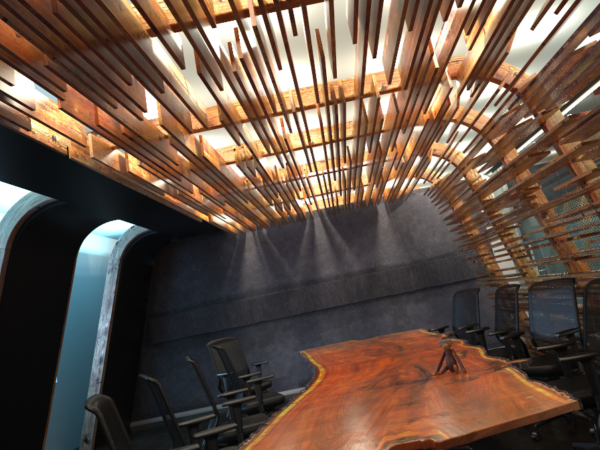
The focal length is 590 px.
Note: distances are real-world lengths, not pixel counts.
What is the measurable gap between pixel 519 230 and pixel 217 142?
5.57m

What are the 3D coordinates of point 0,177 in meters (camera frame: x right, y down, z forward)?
(-2.63, -0.42, 5.20)

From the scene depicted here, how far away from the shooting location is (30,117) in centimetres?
366

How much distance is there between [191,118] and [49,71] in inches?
78.0

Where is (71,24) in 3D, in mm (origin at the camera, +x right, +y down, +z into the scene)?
(-1071, -929, 2646)

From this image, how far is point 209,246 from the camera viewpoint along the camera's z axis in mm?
11396

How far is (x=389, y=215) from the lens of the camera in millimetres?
11200

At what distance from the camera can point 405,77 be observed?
4313mm

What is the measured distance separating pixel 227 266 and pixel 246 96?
7.57 meters

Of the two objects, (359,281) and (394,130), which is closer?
(394,130)

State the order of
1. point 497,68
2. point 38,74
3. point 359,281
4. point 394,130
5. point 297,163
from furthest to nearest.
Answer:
point 359,281 > point 297,163 > point 394,130 > point 497,68 > point 38,74

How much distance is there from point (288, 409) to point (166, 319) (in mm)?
7406

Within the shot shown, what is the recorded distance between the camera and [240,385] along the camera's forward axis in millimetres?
6672

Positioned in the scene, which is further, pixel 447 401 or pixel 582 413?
pixel 582 413

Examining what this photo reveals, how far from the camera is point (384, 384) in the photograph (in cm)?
447

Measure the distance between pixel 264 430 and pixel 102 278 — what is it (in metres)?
9.17

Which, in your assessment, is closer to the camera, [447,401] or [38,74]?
[38,74]

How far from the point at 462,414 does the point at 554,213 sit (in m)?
3.70

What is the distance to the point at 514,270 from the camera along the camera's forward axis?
10.8 meters

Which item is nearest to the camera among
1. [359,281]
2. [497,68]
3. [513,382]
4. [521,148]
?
[513,382]

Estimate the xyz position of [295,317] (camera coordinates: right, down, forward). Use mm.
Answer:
(-76, 1653, 11128)

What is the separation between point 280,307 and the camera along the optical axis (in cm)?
1115

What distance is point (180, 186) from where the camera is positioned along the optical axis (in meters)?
6.35
